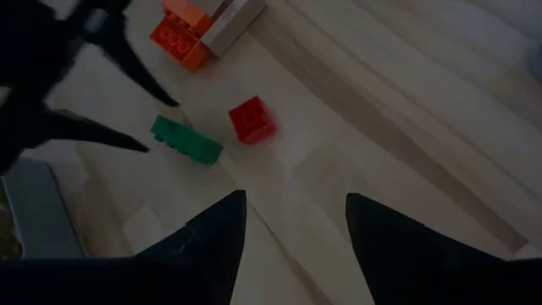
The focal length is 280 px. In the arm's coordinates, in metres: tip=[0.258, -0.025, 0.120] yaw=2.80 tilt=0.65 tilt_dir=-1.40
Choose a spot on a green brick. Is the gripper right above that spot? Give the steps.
Green brick: pixel (192, 144)
Spot straight below the gripper: (341, 205)
Offset right in the picture ~ -0.125 m
Offset up in the picture ~ 0.054 m
Picture right, in the arm's axes = (cos(yaw), sin(yaw)) = (cos(2.80), sin(2.80)) = (-0.942, 0.335)
Picture up, in the arm's axes = (-sin(yaw), cos(yaw)) = (-0.335, -0.942)
Move = offset right * picture right + offset up * picture up = -0.125 * (-0.942, 0.335) + 0.054 * (-0.335, -0.942) = (0.100, -0.093) m
Goal = tip + move = (0.258, -0.025) + (0.100, -0.093) = (0.358, -0.118) m
Length of the move = sqrt(0.100**2 + (-0.093)**2) = 0.137 m
Lined up (within 0.02 m)? 0.137 >= 0.02, so no
